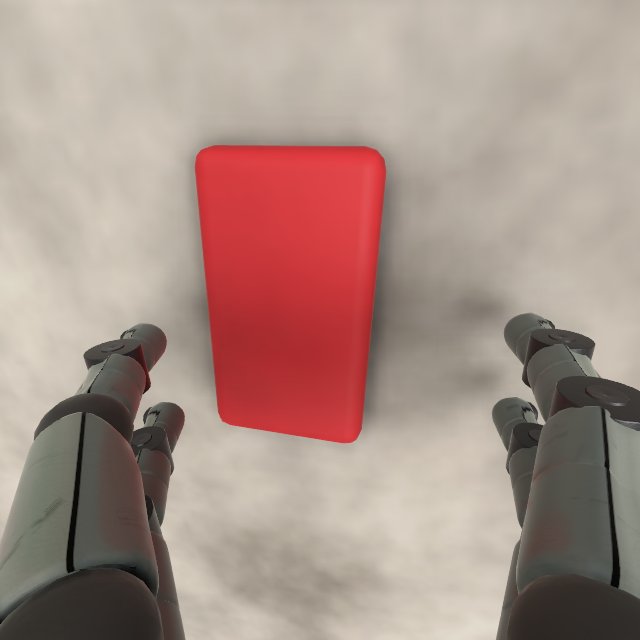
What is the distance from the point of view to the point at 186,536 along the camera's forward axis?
244 millimetres

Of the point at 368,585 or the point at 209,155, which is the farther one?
the point at 368,585

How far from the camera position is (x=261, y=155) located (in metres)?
0.126

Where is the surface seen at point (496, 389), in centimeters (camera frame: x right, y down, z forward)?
(8.6, 3.4, 15.8)

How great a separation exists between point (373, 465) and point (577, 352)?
12.9 cm

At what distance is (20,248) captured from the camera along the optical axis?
183 millimetres

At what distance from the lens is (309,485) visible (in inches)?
7.98

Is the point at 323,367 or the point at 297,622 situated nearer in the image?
the point at 323,367

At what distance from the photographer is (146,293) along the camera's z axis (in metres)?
0.177

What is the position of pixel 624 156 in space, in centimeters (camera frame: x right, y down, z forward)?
(11.1, -5.9, 11.8)

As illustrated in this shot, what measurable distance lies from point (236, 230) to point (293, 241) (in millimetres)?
25

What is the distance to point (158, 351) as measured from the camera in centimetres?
12.2

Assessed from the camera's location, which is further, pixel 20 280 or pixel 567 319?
pixel 20 280

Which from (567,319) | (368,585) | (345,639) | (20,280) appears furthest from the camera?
(345,639)

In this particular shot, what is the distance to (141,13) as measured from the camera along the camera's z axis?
13.2 cm

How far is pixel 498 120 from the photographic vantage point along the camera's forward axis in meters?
0.121

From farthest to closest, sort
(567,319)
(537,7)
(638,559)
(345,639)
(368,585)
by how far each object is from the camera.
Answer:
1. (345,639)
2. (368,585)
3. (567,319)
4. (537,7)
5. (638,559)

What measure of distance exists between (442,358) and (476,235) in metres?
0.059

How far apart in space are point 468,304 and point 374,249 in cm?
5.2

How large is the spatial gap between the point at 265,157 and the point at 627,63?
128 mm

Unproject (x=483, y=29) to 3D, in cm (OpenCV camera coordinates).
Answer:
(5.7, -10.1, 11.3)

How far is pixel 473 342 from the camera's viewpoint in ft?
0.498

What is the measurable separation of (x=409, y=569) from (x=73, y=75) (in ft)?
1.072
